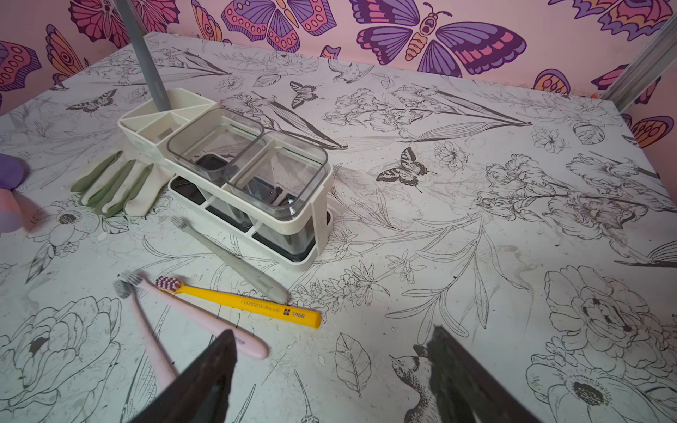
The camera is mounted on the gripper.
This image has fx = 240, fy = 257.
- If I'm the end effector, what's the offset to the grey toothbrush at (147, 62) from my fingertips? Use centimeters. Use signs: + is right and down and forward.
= -18.9, -10.3, 21.1
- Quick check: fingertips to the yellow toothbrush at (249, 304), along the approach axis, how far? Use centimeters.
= 11.7
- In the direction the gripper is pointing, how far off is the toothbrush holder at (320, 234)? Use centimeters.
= 15.6
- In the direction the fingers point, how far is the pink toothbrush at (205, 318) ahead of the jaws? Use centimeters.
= 10.7
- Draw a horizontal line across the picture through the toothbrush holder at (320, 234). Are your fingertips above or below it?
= below
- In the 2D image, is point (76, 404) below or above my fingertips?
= below
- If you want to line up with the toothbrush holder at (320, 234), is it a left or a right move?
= left
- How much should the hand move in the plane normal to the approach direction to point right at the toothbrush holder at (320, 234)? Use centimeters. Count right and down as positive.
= -1.5, 5.1
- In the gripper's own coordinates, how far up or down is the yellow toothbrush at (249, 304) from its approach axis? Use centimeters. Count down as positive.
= 10.7
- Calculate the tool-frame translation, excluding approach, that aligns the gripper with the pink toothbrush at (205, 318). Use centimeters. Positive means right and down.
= -13.1, 11.6
